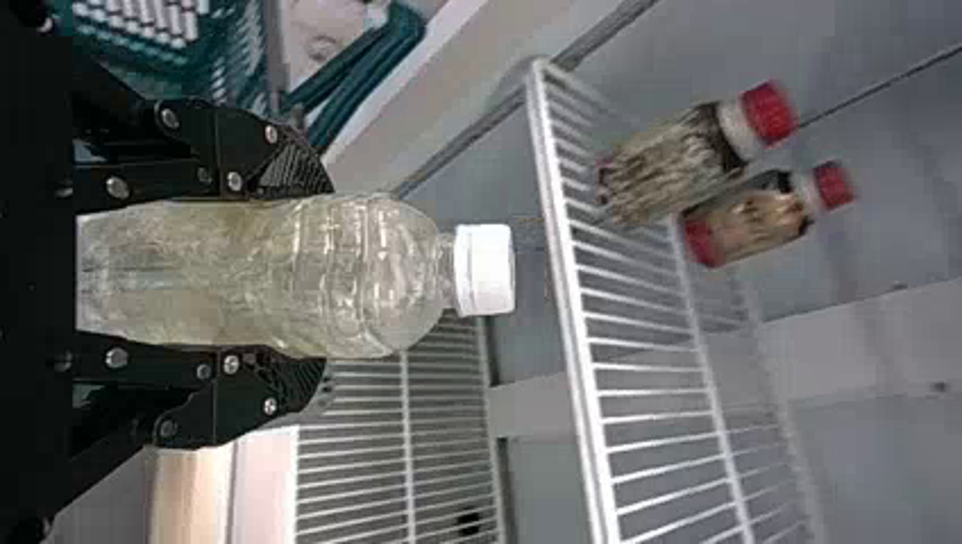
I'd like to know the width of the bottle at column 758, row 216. The bottle at column 758, row 216 has a width of 2.4 inches.
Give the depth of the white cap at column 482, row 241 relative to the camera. Looking through the camera, the white cap at column 482, row 241 is about 6.2 inches away.
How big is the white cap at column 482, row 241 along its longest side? The object referred to as the white cap at column 482, row 241 is roughly 1.1 inches long.
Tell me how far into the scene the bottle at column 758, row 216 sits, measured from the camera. The bottle at column 758, row 216 is at a depth of 16.0 inches.
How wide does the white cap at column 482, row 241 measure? Edge to edge, the white cap at column 482, row 241 spans 0.7 inches.
